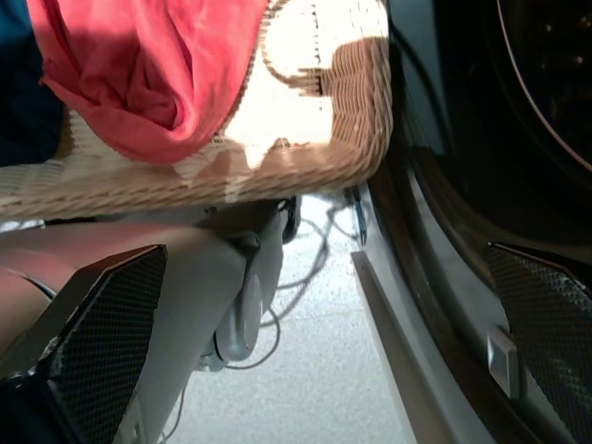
Input: Please identify which of the spot at pixel (550, 320) and the basket at (305, 137) is nearest the camera. Reply in plain English.
Output: The spot at pixel (550, 320), by the look of it.
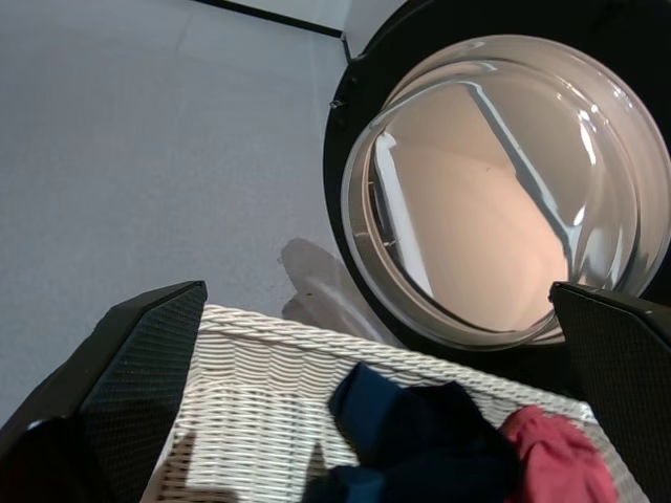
Input: Please identify which of the spot at pixel (663, 127) and the spot at pixel (36, 323) is nearest the camera. Reply in plain English.
Output: The spot at pixel (663, 127), by the look of it.
